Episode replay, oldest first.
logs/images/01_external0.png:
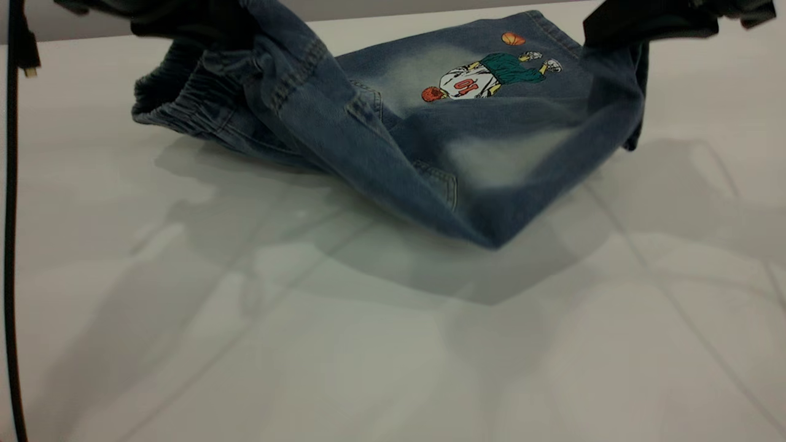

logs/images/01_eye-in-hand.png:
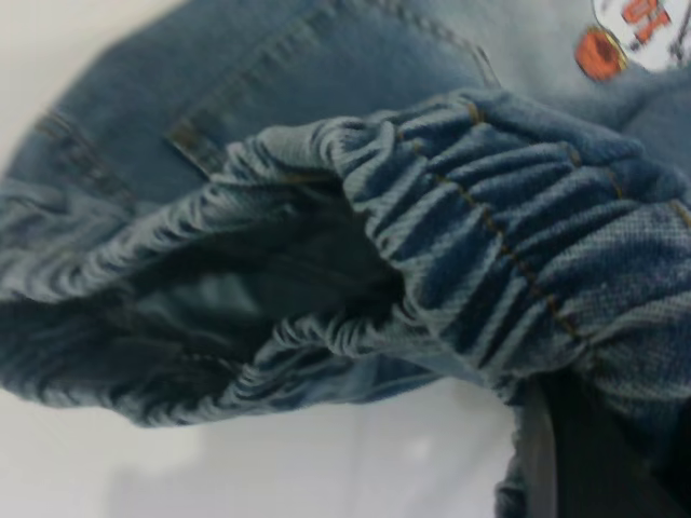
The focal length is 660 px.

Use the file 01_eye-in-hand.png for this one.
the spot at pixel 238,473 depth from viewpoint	26.4 centimeters
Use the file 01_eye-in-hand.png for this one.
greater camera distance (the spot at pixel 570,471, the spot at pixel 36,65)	The spot at pixel 36,65
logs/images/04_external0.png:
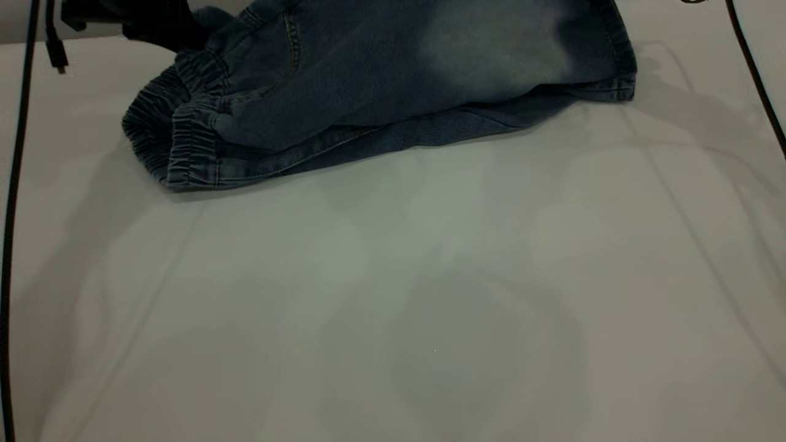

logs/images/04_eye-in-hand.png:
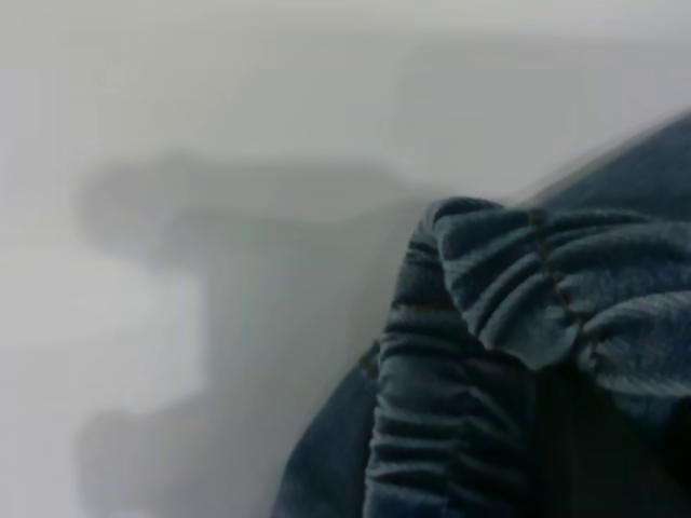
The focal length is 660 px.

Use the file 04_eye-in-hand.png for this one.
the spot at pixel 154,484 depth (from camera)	17.4 centimeters
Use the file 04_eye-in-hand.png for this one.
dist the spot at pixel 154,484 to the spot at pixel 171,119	9.6 centimeters
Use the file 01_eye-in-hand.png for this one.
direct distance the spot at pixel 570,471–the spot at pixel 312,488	19.3 centimeters
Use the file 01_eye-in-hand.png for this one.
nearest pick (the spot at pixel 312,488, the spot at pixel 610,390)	The spot at pixel 610,390
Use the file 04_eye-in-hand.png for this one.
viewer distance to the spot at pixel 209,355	17.8 centimeters
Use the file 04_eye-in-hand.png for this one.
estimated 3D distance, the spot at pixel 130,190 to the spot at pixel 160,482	7.7 centimeters
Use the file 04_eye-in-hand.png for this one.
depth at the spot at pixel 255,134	18.2 centimeters
